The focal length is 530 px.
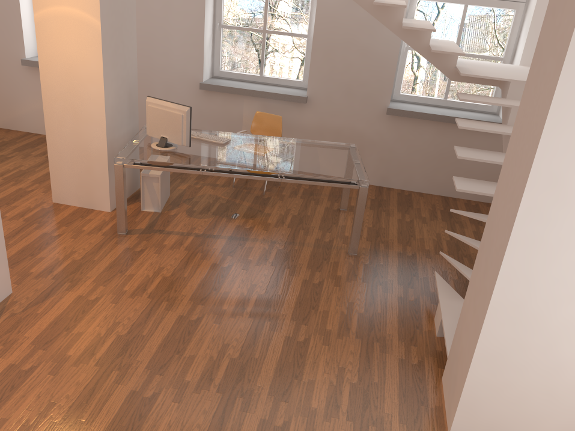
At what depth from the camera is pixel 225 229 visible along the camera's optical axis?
5224mm

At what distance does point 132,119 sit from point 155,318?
2.48m

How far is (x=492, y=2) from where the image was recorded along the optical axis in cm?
598

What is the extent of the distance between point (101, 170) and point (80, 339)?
2092 millimetres

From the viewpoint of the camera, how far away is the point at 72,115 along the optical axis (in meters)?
4.97

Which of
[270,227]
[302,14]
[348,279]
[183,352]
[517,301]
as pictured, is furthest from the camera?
[302,14]

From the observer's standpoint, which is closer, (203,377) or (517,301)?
(517,301)

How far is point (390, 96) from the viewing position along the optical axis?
626 centimetres

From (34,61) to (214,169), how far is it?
3731 mm

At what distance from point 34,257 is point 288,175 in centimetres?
224

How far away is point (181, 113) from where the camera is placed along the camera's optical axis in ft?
15.7

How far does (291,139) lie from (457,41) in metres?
2.35

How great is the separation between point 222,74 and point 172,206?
85.1 inches

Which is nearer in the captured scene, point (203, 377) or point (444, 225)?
point (203, 377)

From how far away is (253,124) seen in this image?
623 cm

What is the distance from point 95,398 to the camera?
3.09 metres

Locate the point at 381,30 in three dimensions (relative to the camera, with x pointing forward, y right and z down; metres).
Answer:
(5.99, 1.05, -2.07)

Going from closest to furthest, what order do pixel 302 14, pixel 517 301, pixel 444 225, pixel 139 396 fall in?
pixel 517 301
pixel 139 396
pixel 444 225
pixel 302 14

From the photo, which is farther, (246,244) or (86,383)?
(246,244)

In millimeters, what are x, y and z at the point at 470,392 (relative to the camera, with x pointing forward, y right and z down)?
(2952, 1013, 977)

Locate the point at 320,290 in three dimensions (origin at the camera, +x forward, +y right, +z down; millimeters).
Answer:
(4394, 272, 615)

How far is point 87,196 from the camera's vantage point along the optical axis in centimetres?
530

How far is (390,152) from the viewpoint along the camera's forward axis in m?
6.52
